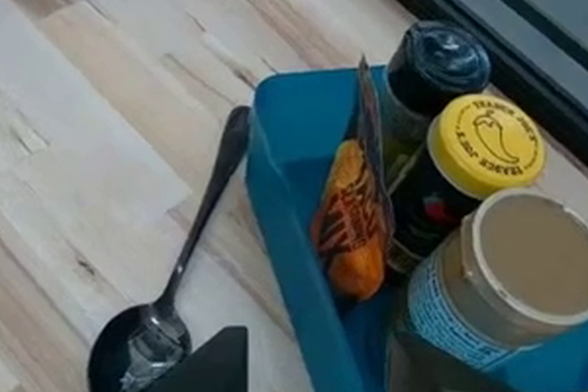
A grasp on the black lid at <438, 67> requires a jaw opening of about 43 millimetres.
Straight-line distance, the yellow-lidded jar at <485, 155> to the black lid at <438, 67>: 52 millimetres.
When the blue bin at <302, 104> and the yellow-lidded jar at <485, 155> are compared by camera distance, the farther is the blue bin.
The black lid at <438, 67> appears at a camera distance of 289 millimetres.
